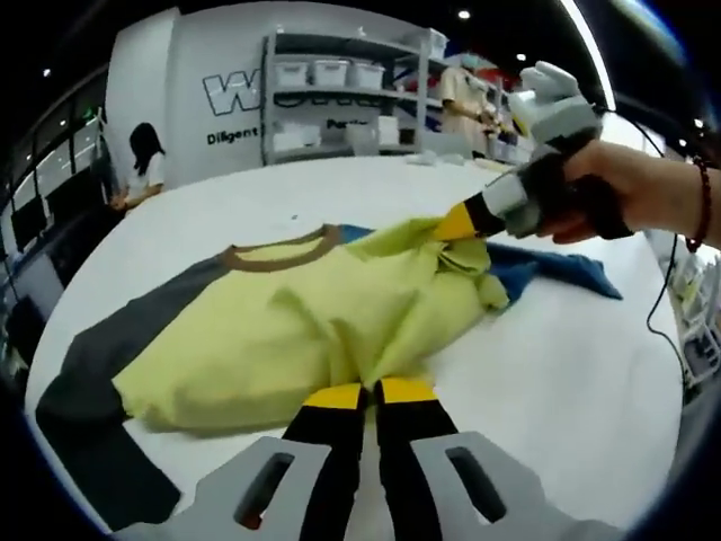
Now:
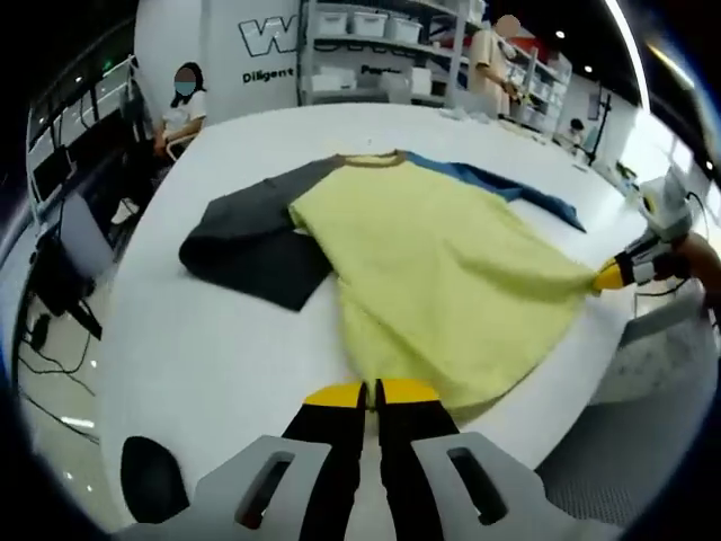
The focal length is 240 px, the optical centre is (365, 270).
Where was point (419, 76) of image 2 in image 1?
[385, 125]
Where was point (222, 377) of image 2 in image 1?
out of view
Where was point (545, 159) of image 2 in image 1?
hidden
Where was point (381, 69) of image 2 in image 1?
[347, 122]
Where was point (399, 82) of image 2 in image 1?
[365, 134]
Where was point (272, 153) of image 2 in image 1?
[165, 248]
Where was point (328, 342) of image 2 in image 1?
out of view
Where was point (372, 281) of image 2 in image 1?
out of view
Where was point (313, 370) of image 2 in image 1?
out of view
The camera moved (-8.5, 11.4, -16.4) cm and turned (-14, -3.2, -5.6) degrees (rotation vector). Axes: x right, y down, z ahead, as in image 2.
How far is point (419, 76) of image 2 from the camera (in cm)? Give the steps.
In image 1: (385, 125)
Lens distortion: too large to triangulate
Depth ≈ 181.1 cm
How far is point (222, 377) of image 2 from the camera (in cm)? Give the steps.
In image 1: out of view, so can't triangulate
Depth ≈ 14.9 cm
